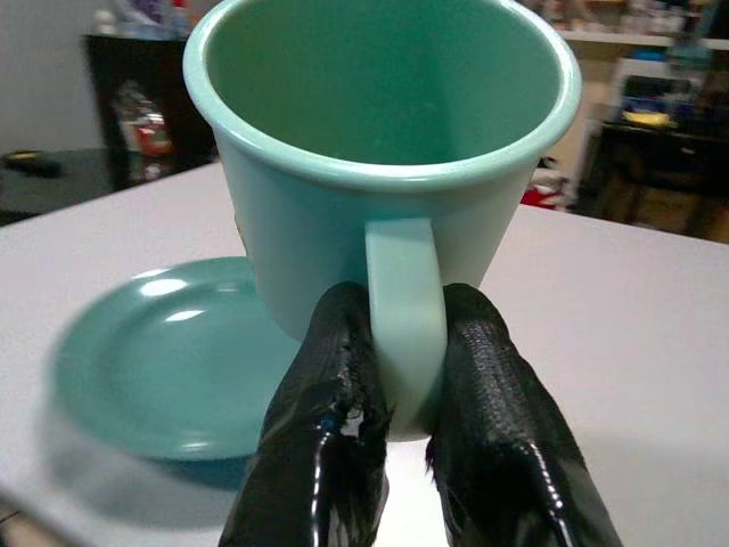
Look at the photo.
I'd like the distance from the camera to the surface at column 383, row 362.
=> 71 mm
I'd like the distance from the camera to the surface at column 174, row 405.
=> 278 mm
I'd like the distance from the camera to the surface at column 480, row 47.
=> 124 mm
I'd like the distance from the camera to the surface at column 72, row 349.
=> 294 mm
